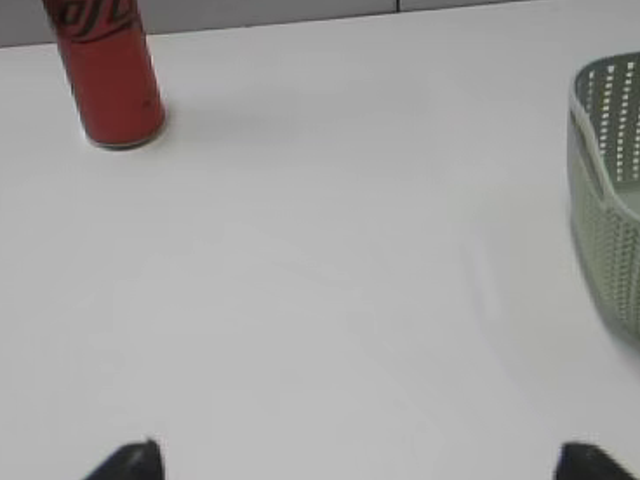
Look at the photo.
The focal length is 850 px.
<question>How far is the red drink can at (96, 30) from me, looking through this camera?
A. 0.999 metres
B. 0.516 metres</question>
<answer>B.</answer>
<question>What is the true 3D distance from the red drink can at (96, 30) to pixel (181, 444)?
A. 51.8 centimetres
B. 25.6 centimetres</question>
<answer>B.</answer>
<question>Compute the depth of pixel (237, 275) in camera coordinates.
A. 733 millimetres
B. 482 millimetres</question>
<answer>B.</answer>
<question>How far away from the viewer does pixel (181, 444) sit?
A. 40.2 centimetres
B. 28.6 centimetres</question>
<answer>A.</answer>
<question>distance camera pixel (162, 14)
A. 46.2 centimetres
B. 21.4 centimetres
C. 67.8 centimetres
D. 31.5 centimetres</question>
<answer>C.</answer>
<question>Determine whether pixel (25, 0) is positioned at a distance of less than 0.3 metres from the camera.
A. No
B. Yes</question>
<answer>A.</answer>
